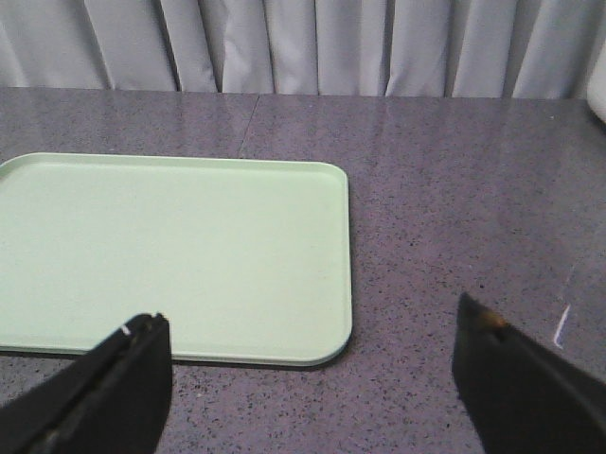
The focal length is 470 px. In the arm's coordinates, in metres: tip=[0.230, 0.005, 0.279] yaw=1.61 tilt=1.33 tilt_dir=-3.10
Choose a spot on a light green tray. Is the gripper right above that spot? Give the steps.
Light green tray: pixel (230, 246)
Going straight down, the gripper lands: below the image
Gap right in the image ≈ -0.072 m
Gap up in the image ≈ 0.250 m
Image right, in the arm's axes = (cos(yaw), sin(yaw)) = (cos(1.61), sin(1.61)) = (-0.039, 0.999)
Image up, in the arm's axes = (-sin(yaw), cos(yaw)) = (-0.999, -0.039)
Move = gap right × image right + gap up × image up = -0.072 × (-0.039, 0.999) + 0.250 × (-0.999, -0.039) = (-0.247, -0.082) m
New position = tip + move = (0.230, 0.005) + (-0.247, -0.082) = (-0.017, -0.077) m
Length of the move = √((-0.247)² + (-0.082)²) = 0.260 m
Lined up (within 0.02 m)? 0.260 ≥ 0.02, so no
